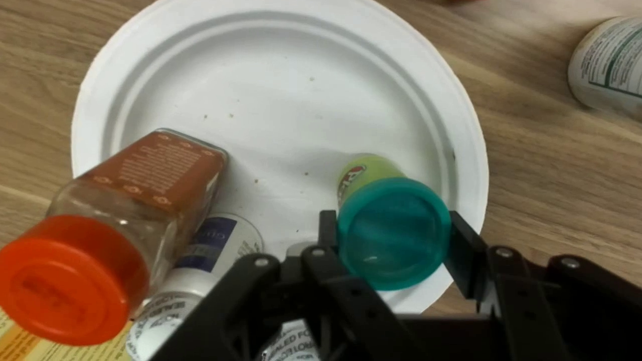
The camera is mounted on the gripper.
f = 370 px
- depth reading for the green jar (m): 0.174
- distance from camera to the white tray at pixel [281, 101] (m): 0.193
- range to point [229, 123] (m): 0.200
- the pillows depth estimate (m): no pillows in this image
